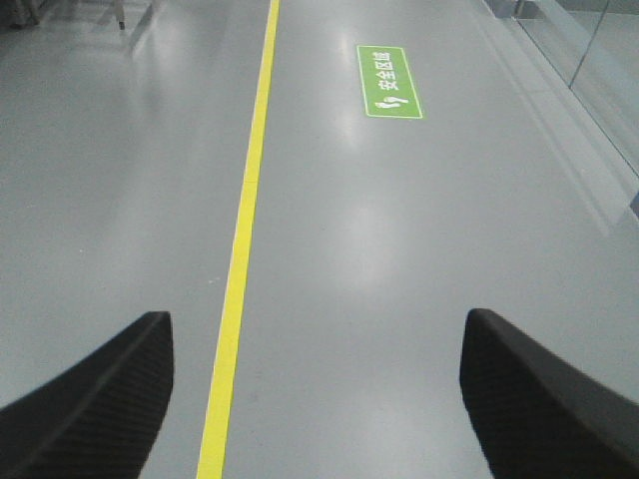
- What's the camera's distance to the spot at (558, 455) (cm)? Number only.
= 7.0
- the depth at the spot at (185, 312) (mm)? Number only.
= 1364
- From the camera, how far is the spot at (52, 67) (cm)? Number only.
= 230.9
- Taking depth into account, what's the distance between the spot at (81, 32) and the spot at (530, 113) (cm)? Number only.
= 229.2
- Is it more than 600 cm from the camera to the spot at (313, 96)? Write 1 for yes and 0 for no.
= 0
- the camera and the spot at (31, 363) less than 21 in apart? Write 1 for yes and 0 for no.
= 0
